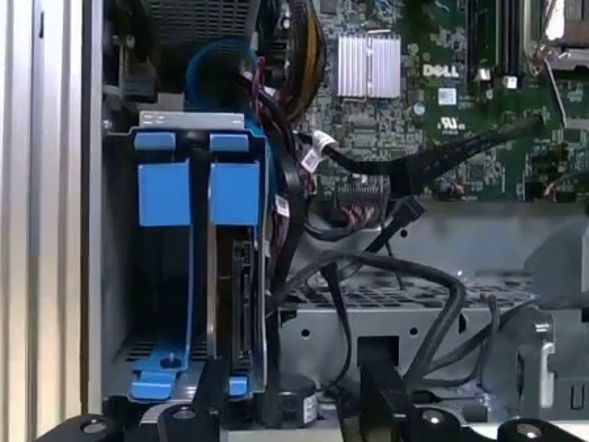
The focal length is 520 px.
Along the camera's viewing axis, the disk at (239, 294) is 225 mm out.
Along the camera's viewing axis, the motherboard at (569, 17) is 383 mm out.
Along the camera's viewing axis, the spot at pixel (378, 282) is 371 mm out.
